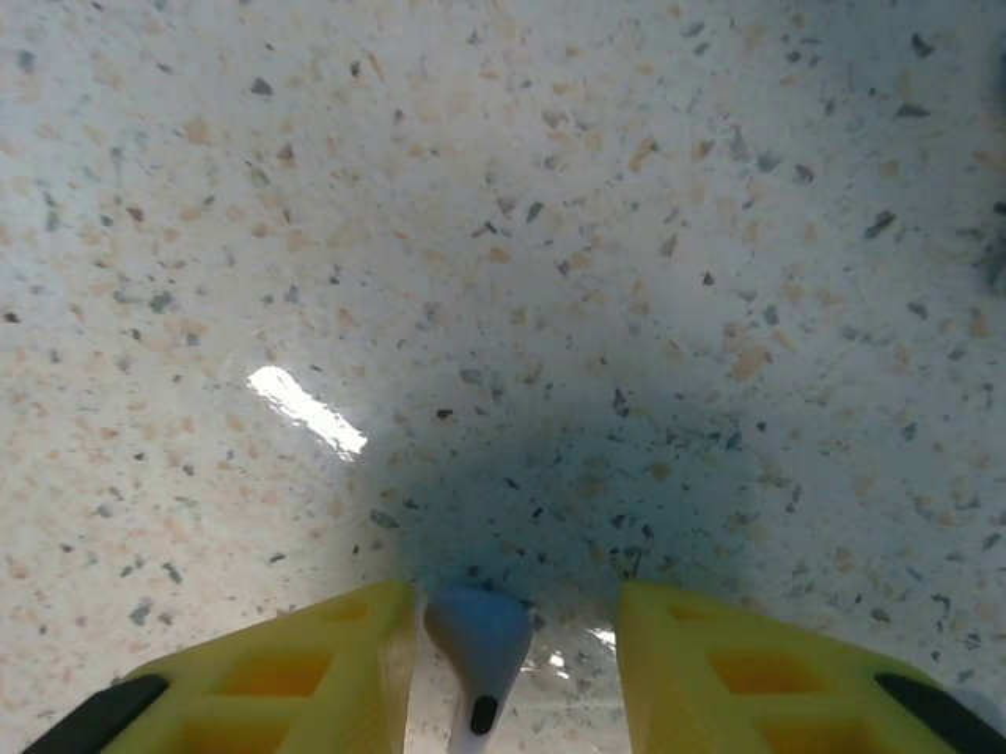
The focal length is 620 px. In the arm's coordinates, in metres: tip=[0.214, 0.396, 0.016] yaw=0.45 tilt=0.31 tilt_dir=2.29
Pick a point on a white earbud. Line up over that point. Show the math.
White earbud: pixel (480, 629)
Going straight down, the gripper lands at: (514, 611)
Gap right in the image ~ -0.005 m
Gap up in the image ~ -0.001 m
Image right, in the arm's axes = (cos(yaw), sin(yaw)) = (cos(0.45), sin(0.45)) = (0.900, 0.435)
Image up, in the arm's axes = (-sin(yaw), cos(yaw)) = (-0.435, 0.900)
Move = gap right * image right + gap up * image up = -0.005 * (0.900, 0.435) + (-0.001) * (-0.435, 0.900) = (-0.004, -0.003) m
Goal = tip + move = (0.214, 0.396) + (-0.004, -0.003) = (0.210, 0.393) m
Length of the move = sqrt((-0.004)**2 + (-0.003)**2) = 0.005 m
Lined up before the move (within 0.02 m)? 0.005 < 0.02, so yes
